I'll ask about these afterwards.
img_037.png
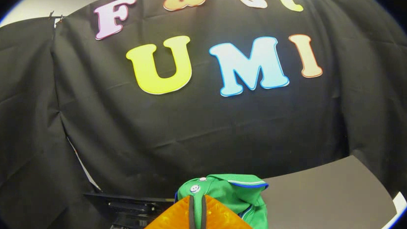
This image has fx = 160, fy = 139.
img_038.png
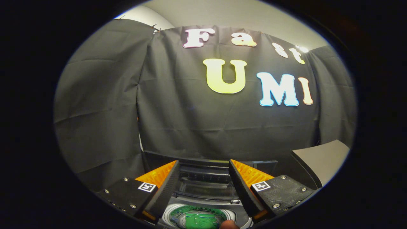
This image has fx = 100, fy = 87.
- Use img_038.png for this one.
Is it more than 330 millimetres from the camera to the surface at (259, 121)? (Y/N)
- Y
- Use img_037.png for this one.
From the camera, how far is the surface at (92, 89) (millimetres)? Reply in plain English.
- From where the picture was taken, the surface at (92, 89) is about 691 millimetres away.
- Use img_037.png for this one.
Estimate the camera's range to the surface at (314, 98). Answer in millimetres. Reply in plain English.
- The camera sees the surface at (314, 98) at a depth of 742 millimetres.
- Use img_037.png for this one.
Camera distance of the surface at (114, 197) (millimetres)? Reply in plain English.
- In camera coordinates, the surface at (114, 197) has a depth of 328 millimetres.
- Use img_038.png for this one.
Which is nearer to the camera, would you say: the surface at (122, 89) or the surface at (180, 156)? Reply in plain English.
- Between the surface at (180, 156) and the surface at (122, 89), the nearer to the camera turns out to be the surface at (122, 89).
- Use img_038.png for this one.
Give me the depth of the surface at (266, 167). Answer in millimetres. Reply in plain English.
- Looking through the camera, the surface at (266, 167) is about 192 millimetres away.
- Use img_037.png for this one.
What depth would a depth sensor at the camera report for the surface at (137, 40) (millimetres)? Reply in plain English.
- The estimated depth of the surface at (137, 40) from the camera is 708 millimetres.
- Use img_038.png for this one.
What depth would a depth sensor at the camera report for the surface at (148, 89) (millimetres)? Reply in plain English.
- The picture puts the surface at (148, 89) at a depth of 599 millimetres.
